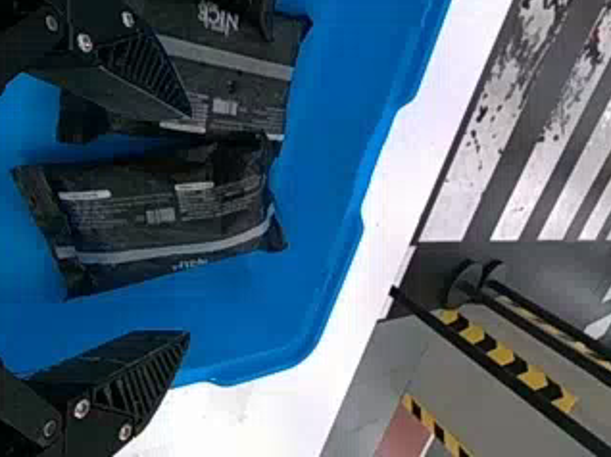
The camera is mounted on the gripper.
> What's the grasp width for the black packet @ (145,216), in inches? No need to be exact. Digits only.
3
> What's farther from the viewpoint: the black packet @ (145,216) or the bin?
bin
